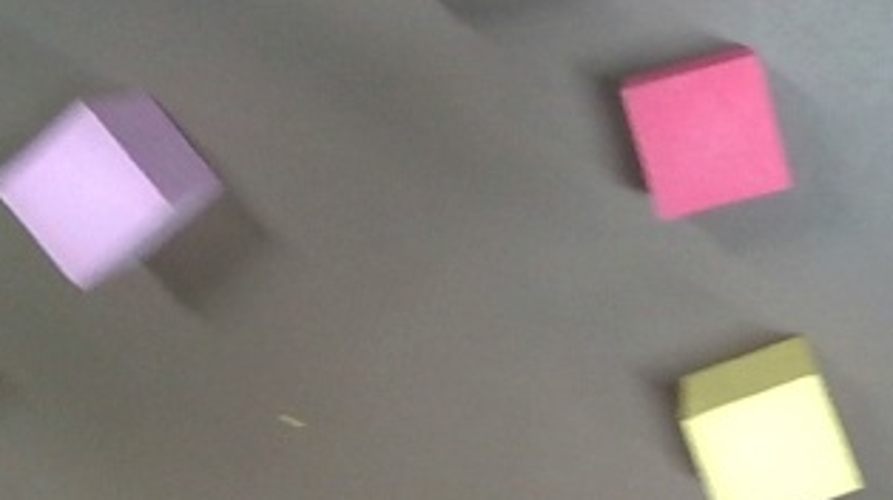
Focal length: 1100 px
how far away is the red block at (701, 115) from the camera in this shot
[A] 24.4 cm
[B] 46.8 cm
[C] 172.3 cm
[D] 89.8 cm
B
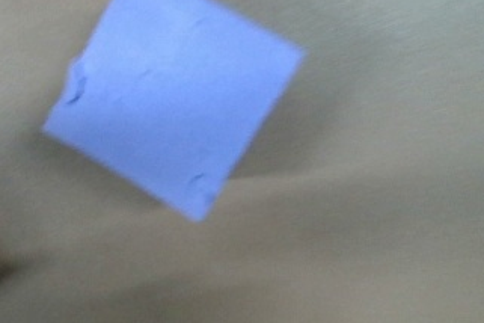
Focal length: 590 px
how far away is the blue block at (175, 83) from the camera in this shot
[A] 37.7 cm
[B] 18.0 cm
B
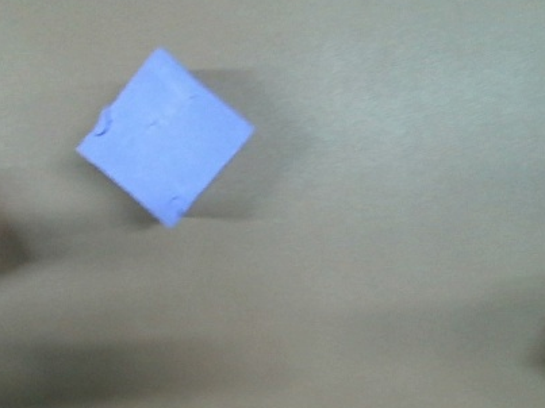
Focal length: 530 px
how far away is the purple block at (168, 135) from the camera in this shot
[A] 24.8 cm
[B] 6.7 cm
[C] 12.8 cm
A
